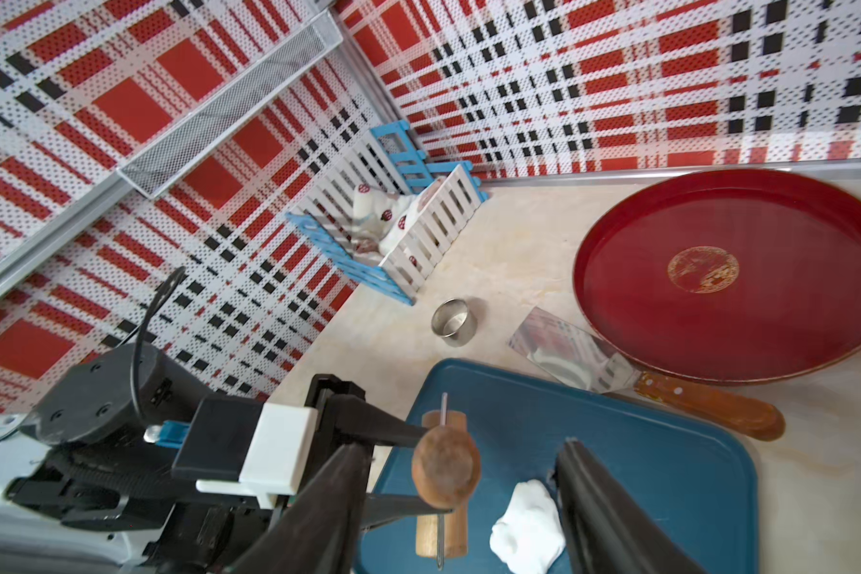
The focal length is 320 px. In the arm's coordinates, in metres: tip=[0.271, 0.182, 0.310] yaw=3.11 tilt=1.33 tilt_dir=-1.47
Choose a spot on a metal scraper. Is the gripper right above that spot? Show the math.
Metal scraper: pixel (566, 350)
Going straight down, the gripper lands: below the image
Offset right in the image ≈ 0.017 m
Offset up in the image ≈ 0.229 m
Image right, in the arm's axes = (cos(yaw), sin(yaw)) = (cos(3.11), sin(3.11)) = (-1.000, 0.032)
Image up, in the arm's axes = (-sin(yaw), cos(yaw)) = (-0.032, -1.000)
Move = offset right · image right + offset up · image up = 0.017 · (-1.000, 0.032) + 0.229 · (-0.032, -1.000) = (-0.024, -0.228) m
Goal = tip + move = (0.271, 0.182) + (-0.024, -0.228) = (0.247, -0.046) m
Length of the move = √((-0.024)² + (-0.228)²) = 0.229 m
Lined up (within 0.02 m)? 0.229 ≥ 0.02, so no
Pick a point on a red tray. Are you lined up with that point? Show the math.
Red tray: pixel (616, 320)
Going straight down, the gripper lands: below the image
Offset right in the image ≈ 0.087 m
Offset up in the image ≈ 0.246 m
Image right, in the arm's axes = (cos(yaw), sin(yaw)) = (cos(3.11), sin(3.11)) = (-1.000, 0.032)
Image up, in the arm's axes = (-sin(yaw), cos(yaw)) = (-0.032, -1.000)
Move = offset right · image right + offset up · image up = 0.087 · (-1.000, 0.032) + 0.246 · (-0.032, -1.000) = (-0.095, -0.243) m
Goal = tip + move = (0.271, 0.182) + (-0.095, -0.243) = (0.176, -0.061) m
Length of the move = √((-0.095)² + (-0.243)²) = 0.261 m
Lined up (within 0.02 m)? 0.261 ≥ 0.02, so no
